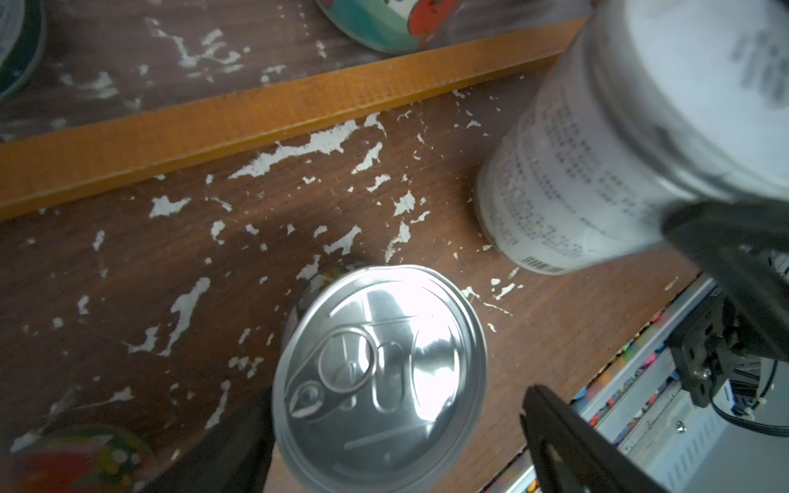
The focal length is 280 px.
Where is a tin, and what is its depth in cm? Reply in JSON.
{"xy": [382, 375], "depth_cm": 9.0}
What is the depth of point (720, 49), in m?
0.07
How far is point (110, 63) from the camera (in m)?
0.12
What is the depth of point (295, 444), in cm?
8.1
